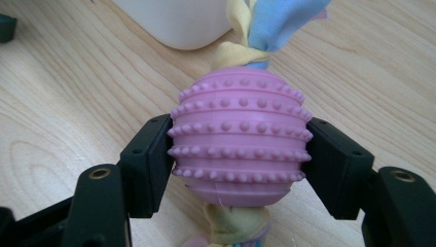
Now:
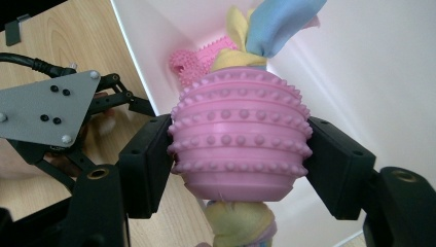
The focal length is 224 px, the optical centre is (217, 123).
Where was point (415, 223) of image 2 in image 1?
on the gripper
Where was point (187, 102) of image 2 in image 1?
moved
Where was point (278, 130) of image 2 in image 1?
moved
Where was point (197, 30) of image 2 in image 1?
out of view
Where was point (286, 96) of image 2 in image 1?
moved
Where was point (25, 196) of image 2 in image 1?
out of view
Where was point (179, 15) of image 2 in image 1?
out of view
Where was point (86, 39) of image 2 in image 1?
out of view
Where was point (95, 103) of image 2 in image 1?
out of view
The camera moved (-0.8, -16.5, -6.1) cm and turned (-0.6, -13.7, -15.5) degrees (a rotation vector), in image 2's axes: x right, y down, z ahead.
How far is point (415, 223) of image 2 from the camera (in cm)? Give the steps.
Same point in image 1: it moves with the camera, so can't triangulate
Depth ≈ 4.9 cm
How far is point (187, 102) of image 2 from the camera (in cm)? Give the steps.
Same point in image 1: it moved, so can't triangulate
Depth ≈ 8.2 cm
